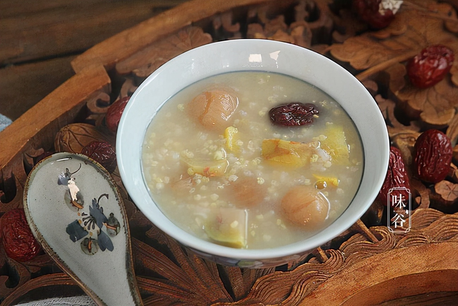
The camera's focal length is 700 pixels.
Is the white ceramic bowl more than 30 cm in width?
no
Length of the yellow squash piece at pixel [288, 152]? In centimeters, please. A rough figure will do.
2 cm
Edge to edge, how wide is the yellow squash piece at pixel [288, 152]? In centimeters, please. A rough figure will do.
1 cm
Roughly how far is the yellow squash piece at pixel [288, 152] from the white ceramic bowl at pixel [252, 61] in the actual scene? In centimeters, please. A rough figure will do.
6 cm
